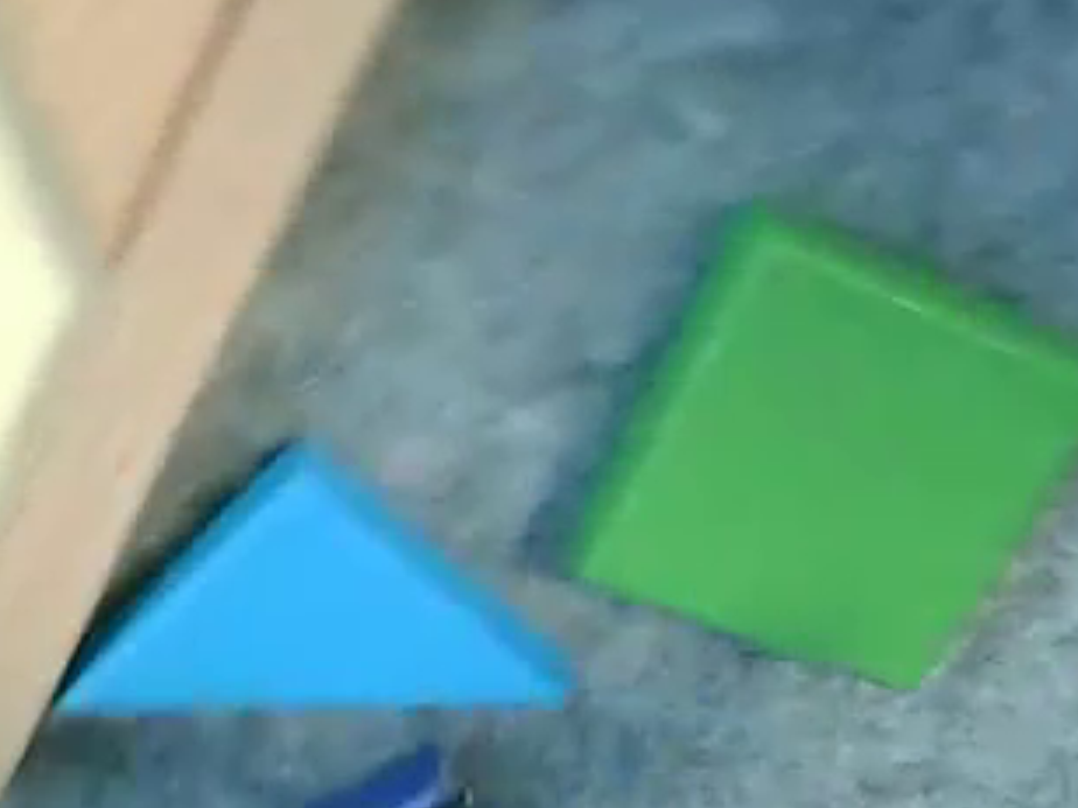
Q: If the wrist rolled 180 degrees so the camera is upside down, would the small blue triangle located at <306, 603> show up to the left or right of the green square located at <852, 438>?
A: Right.
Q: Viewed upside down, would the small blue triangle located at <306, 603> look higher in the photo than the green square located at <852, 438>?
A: Yes.
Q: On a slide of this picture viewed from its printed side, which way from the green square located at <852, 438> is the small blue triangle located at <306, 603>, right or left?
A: Left.
